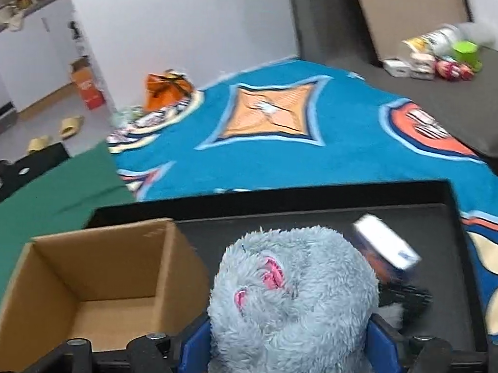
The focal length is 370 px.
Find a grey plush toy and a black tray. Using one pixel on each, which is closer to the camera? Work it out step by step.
Grey plush toy: pixel (293, 300), depth ≈ 11.5 cm
Black tray: pixel (420, 212), depth ≈ 33.7 cm
Compare the depths: 11.5 < 33.7
Answer: grey plush toy
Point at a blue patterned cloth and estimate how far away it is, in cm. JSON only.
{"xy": [290, 124], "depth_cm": 49.2}
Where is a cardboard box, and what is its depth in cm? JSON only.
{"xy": [107, 285], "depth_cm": 30.9}
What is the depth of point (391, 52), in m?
0.648
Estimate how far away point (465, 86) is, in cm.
56.6
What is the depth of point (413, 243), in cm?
31.8
